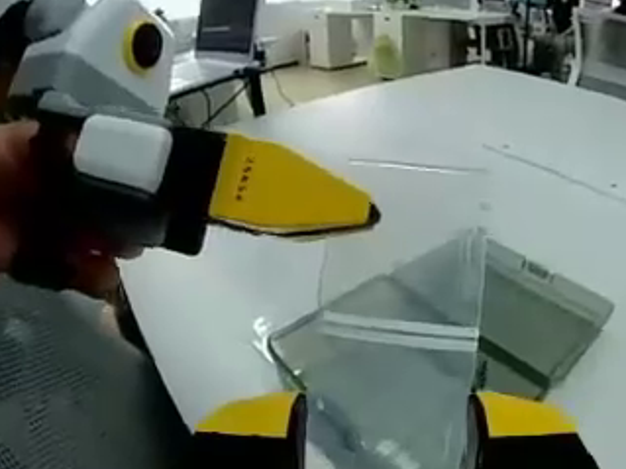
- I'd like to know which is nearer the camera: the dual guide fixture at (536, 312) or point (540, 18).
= dual guide fixture at (536, 312)
